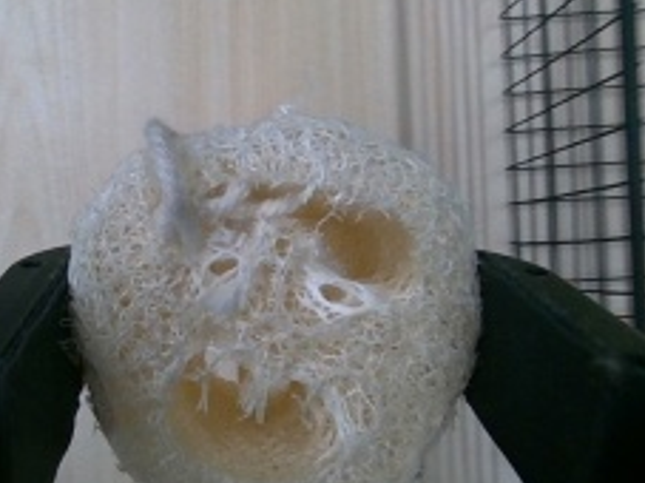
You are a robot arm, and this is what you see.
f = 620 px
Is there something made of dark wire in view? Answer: Yes, there is a dark wire grid on the right side.
the depth at the point at (319, 248)? Answer: about 0.073 metres
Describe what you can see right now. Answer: A pale, fibrous loofah with several holes and a bit of string on it sits between two dark gripper fingers. Behind it is a light wood-grain surface. A dark wire grid stands at the right edge of the view.
